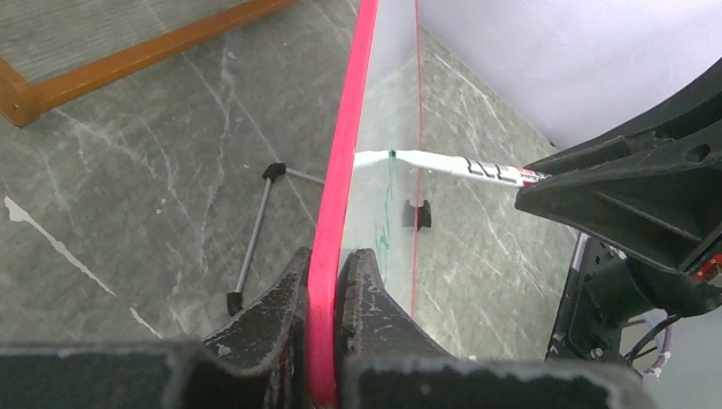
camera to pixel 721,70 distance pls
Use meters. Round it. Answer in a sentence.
Pixel 721,70 appears at a camera distance of 0.20 m.
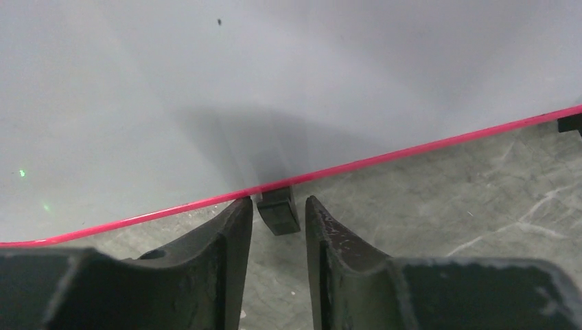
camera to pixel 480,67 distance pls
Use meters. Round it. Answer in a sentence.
Pixel 480,67 appears at a camera distance of 0.12 m.
